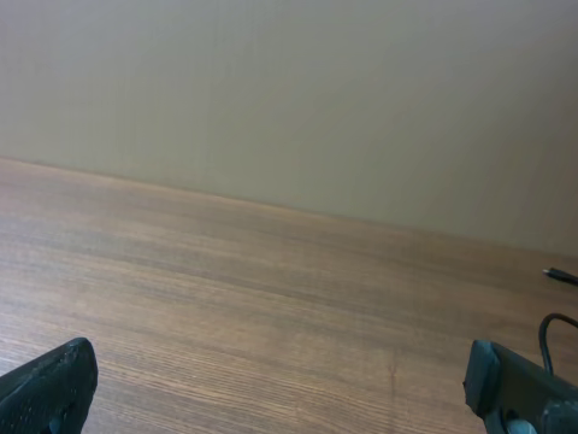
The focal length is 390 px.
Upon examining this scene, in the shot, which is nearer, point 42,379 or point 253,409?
point 42,379

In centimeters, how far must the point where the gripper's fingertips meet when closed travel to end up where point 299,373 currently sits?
25.8

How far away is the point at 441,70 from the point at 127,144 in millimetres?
499

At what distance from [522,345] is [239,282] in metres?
0.305

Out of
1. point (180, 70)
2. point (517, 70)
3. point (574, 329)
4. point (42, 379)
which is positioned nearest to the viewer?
point (42, 379)

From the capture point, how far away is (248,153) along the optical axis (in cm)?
62.2

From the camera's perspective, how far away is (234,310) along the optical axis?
1.300ft

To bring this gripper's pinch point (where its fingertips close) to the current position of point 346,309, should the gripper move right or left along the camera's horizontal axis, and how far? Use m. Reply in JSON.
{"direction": "right", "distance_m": 0.062}

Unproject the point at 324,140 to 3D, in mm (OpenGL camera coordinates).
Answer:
(54, 116, -595)

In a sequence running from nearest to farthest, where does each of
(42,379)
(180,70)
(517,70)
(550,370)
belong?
(42,379) < (550,370) < (517,70) < (180,70)

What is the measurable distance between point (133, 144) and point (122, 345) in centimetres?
40.3

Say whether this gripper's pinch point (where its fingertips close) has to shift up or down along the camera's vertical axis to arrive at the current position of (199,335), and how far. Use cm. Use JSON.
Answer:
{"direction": "down", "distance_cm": 7.5}

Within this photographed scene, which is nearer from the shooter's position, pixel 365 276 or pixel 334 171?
pixel 365 276

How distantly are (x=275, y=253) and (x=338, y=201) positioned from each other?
17.2 cm

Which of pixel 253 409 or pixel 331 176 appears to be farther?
pixel 331 176

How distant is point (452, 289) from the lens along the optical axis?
48.0 centimetres

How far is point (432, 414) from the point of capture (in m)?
0.312

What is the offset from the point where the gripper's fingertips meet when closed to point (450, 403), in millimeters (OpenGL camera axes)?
(136, -120, -229)

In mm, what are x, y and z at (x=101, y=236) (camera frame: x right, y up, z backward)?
(-238, -25, -494)

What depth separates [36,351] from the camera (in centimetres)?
31.9

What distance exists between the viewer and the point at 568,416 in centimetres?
6.5

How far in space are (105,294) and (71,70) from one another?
0.412 meters

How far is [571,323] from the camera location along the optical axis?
0.443 m

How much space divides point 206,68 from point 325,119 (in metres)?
0.194

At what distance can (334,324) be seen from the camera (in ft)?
1.298

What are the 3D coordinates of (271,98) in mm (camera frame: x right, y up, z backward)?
(-26, 177, -583)

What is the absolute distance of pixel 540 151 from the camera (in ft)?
1.812
